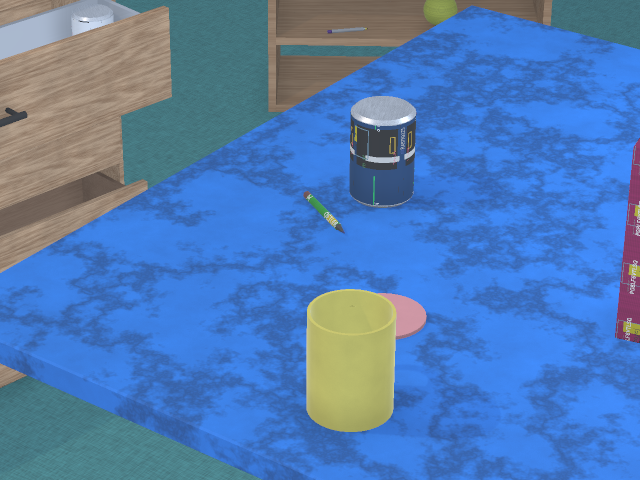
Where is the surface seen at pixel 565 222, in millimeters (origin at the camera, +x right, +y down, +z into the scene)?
(276, -20, 2120)

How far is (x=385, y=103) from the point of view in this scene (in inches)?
83.99

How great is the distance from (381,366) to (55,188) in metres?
1.55

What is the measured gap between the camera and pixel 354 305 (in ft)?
5.84

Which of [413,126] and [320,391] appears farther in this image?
[413,126]

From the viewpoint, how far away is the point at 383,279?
6.576 feet

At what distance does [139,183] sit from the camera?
3.09 m

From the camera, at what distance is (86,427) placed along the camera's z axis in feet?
9.97

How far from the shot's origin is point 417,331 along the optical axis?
6.268 feet

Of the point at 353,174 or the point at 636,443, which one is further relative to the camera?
the point at 353,174

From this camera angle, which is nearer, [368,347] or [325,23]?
[368,347]

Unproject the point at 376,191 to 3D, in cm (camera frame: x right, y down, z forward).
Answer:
(6.4, -5.5, 213.3)

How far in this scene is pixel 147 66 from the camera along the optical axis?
2.91 meters

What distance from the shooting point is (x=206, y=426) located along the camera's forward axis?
176.1cm

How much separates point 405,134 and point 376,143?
0.113 feet

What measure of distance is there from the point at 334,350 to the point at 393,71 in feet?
2.75

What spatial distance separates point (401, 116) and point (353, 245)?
6.21 inches

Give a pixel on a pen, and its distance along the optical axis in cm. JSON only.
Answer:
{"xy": [323, 211], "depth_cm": 212.2}
